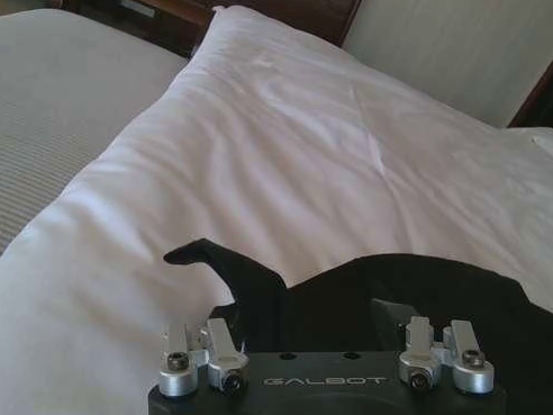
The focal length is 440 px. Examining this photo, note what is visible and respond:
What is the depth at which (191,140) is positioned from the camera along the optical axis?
1.479 feet

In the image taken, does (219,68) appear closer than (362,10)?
Yes

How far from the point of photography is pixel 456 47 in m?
3.233

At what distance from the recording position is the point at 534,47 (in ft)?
10.563

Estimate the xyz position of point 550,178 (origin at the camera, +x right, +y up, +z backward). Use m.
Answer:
(0.597, 0.064, -0.946)

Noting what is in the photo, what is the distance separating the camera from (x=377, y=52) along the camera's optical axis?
128.41 inches

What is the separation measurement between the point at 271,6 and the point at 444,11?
1.315 m

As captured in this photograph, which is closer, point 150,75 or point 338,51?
point 150,75

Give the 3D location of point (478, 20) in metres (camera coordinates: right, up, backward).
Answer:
(1.449, 1.340, -3.142)

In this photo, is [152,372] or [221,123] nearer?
[152,372]

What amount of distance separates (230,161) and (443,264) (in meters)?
0.224

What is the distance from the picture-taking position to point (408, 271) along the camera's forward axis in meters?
0.366

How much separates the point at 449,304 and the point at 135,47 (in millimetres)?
1133

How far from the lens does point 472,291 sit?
0.379m

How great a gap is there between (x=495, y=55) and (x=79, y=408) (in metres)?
3.716

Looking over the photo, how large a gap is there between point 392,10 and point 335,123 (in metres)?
2.852

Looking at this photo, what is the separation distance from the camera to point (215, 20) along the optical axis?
4.156 feet

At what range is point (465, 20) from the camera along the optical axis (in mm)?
3144

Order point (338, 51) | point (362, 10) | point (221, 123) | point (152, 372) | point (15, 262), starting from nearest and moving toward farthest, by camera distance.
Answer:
point (152, 372) → point (15, 262) → point (221, 123) → point (338, 51) → point (362, 10)

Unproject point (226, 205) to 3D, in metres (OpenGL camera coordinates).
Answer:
(-0.042, 0.002, -0.374)

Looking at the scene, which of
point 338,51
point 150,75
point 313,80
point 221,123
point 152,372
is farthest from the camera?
point 338,51

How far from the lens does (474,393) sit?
122 millimetres

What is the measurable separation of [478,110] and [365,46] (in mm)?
1045
